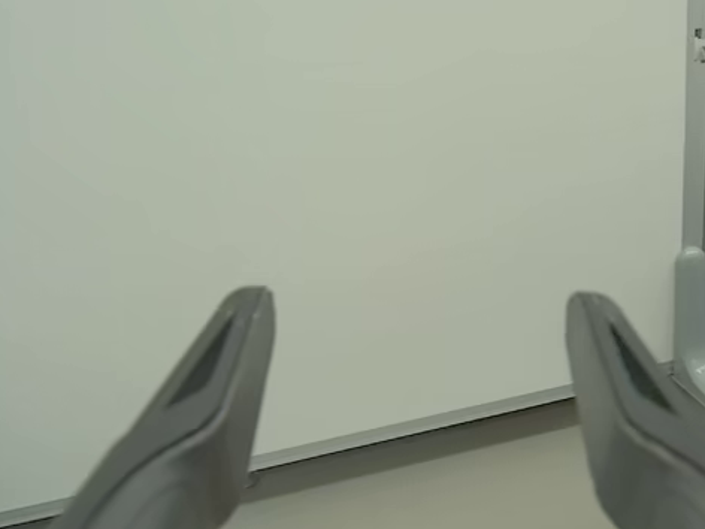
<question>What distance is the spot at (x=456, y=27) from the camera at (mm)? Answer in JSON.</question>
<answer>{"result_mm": 757}</answer>
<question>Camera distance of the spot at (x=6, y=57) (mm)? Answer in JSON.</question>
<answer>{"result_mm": 699}</answer>
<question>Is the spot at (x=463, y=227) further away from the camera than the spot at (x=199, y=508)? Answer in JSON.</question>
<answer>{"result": true}</answer>
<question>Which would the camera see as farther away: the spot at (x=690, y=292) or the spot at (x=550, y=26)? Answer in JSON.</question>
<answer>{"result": "spot at (x=690, y=292)"}</answer>
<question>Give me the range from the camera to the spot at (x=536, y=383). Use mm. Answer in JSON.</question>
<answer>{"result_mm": 926}</answer>
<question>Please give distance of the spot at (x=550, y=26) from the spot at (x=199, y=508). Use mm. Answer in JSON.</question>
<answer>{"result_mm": 781}</answer>
